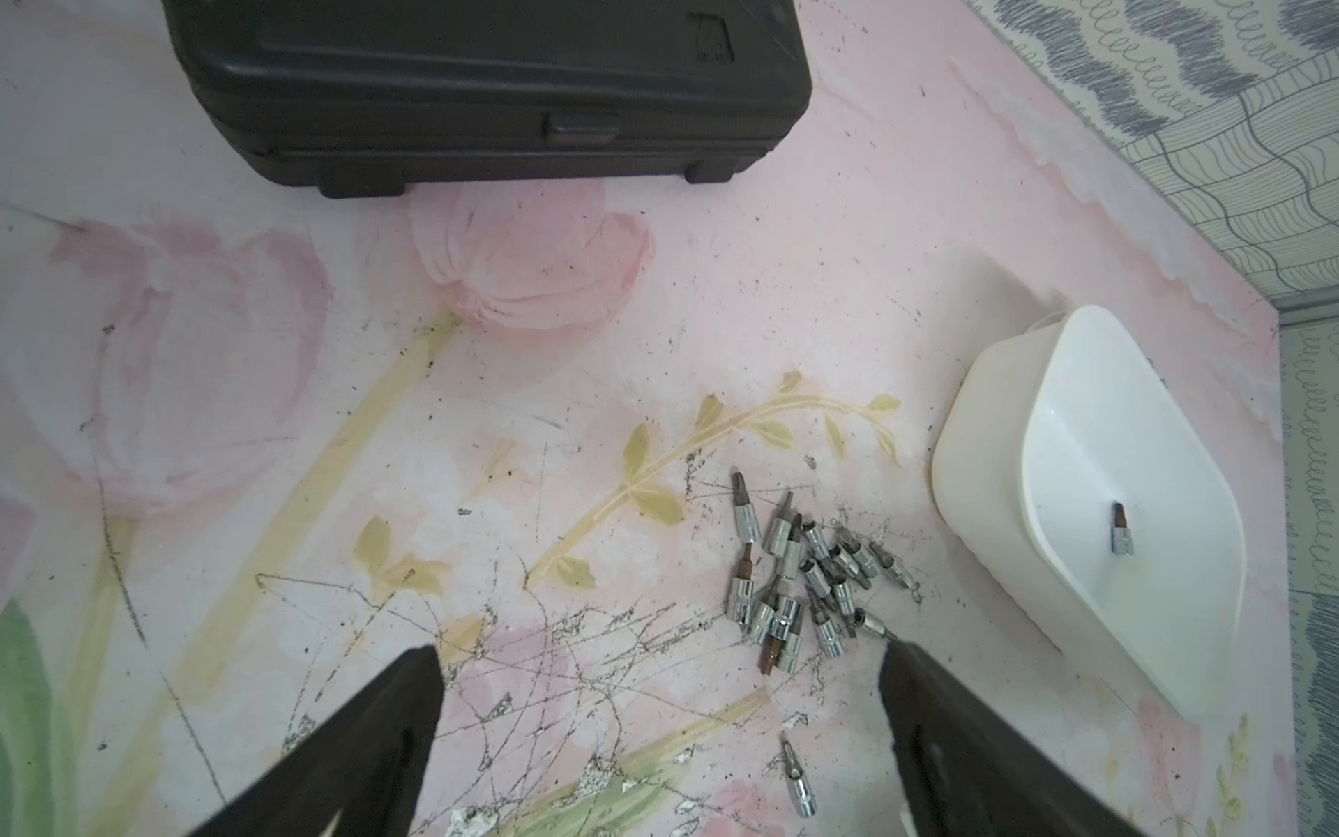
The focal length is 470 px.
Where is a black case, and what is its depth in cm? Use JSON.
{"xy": [360, 97], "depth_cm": 14.3}
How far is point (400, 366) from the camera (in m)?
0.192
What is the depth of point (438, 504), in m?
0.192
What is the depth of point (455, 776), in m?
0.184
